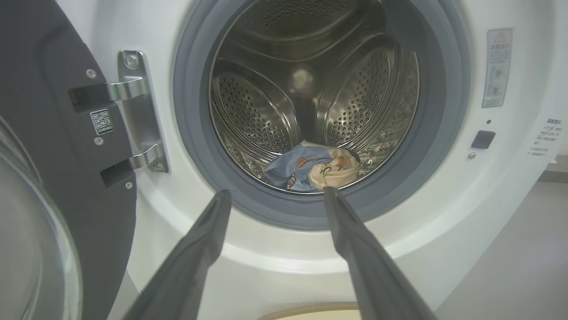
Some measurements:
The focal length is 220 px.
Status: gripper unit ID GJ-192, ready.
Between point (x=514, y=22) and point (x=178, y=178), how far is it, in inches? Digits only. 15.5
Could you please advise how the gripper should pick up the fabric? Pinch a loose fold and lift gently.
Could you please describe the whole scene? A white front-loading washing machine stands with its dark-framed door open to the left. Some blue and cream fabric lies at the bottom of its shiny metal drum. Two dark gripper fingers point towards the opening from below.
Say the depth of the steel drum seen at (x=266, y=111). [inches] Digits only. 22.2
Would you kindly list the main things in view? Washing machine, open door, metal drum, fabric items, gripper fingers.
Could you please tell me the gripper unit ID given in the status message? GJ-192
